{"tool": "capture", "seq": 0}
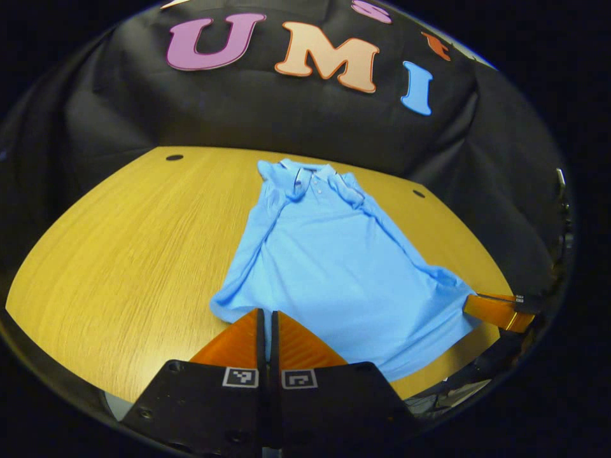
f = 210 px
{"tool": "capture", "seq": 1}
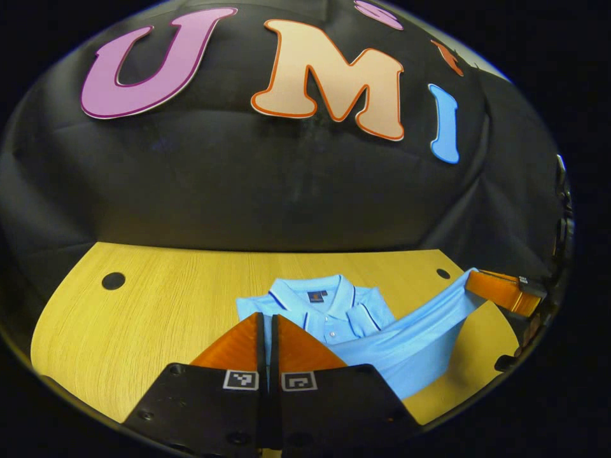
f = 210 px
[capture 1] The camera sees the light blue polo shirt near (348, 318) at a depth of 30cm.
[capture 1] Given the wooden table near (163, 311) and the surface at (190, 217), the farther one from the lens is the surface at (190, 217).
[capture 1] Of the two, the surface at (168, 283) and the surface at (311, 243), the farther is the surface at (311, 243).
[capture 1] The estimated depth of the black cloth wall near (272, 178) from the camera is 34cm.
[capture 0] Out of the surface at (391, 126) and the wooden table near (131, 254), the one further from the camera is the surface at (391, 126).
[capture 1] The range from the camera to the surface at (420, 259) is 54cm.
